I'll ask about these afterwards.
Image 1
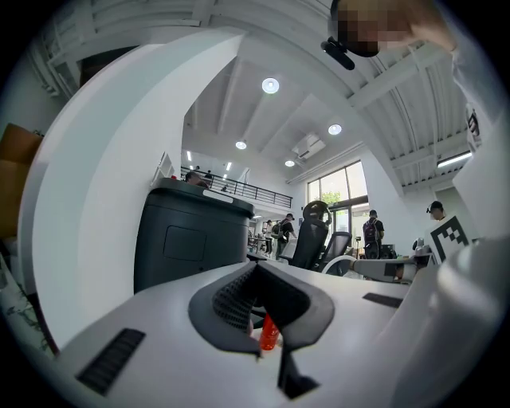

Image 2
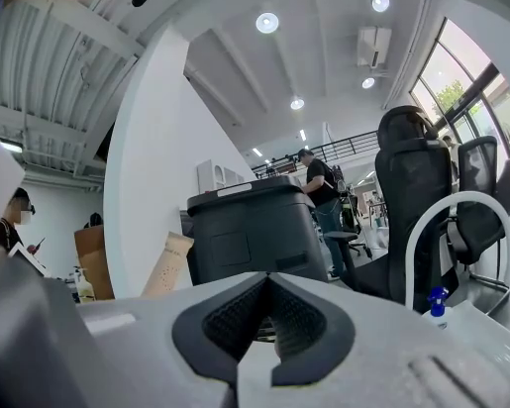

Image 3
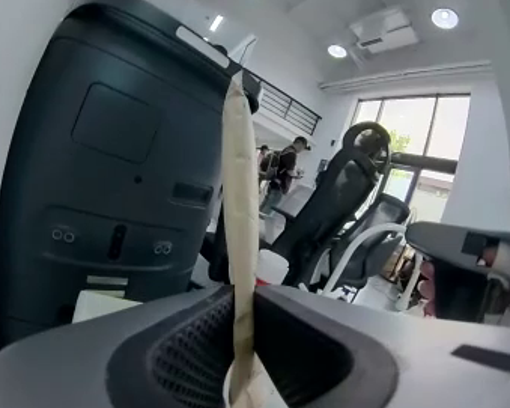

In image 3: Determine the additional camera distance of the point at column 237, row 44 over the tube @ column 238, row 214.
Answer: roughly 4.94m
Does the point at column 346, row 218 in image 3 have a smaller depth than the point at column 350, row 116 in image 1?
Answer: yes
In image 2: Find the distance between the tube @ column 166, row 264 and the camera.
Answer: roughly 0.22m
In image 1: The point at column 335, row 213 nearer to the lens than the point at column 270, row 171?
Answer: yes
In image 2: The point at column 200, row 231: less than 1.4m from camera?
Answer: yes
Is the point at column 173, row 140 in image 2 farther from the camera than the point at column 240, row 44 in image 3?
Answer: no
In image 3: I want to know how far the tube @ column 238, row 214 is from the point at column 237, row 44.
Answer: roughly 6.45m
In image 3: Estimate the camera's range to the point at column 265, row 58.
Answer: roughly 5.13m
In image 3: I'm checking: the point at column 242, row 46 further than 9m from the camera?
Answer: no
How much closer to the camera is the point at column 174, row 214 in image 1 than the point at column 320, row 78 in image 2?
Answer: 3.45m
